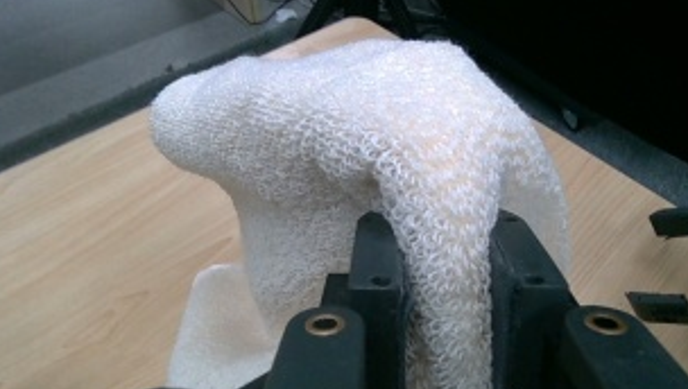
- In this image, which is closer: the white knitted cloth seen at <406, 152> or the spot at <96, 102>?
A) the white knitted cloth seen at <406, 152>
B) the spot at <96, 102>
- A
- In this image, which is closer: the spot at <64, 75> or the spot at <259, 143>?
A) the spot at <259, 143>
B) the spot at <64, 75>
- A
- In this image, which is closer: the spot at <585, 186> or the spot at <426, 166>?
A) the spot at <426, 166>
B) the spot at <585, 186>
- A
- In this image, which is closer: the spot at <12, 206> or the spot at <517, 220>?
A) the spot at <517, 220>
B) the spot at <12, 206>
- A
